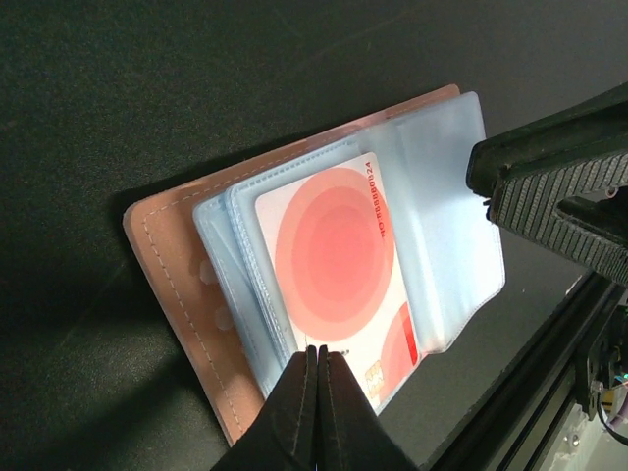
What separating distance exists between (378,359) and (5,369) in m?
0.10

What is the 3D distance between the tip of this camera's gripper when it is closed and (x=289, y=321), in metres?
0.02

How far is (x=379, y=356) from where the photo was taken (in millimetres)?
136

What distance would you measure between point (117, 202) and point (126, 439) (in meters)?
0.06

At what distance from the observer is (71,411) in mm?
82

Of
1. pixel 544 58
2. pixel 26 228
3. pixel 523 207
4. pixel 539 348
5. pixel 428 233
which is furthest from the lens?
pixel 539 348

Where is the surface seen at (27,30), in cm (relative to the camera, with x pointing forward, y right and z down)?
(7.5, -5.7, -4.1)

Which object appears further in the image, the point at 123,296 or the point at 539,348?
the point at 539,348

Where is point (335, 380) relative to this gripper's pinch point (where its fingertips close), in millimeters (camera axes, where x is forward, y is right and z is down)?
(-21, 3, -6)

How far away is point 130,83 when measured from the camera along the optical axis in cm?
8.8

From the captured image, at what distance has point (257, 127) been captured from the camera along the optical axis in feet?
0.36

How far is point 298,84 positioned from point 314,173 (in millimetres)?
31

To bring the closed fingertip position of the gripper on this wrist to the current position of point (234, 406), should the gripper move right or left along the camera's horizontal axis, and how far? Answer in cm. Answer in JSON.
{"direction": "left", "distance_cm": 2.3}

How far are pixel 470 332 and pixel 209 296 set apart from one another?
0.15 meters

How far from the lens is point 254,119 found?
11.0 centimetres

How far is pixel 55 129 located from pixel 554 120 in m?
0.13

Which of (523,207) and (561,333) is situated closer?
(523,207)

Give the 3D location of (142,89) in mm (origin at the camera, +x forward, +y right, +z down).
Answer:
(90, -41, -35)

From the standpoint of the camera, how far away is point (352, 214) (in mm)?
123

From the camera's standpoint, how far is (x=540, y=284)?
267 mm

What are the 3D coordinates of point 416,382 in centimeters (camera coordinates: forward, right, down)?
(16.9, 4.5, 6.3)

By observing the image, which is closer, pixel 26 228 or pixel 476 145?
pixel 26 228

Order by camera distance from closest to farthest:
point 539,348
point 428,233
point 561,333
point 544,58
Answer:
1. point 428,233
2. point 544,58
3. point 539,348
4. point 561,333

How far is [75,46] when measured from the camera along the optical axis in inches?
3.17

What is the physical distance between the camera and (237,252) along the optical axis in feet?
0.32

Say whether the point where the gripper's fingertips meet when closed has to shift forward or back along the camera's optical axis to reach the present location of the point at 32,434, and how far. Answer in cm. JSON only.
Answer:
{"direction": "back", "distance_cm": 1.8}

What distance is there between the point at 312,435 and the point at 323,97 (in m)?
0.10
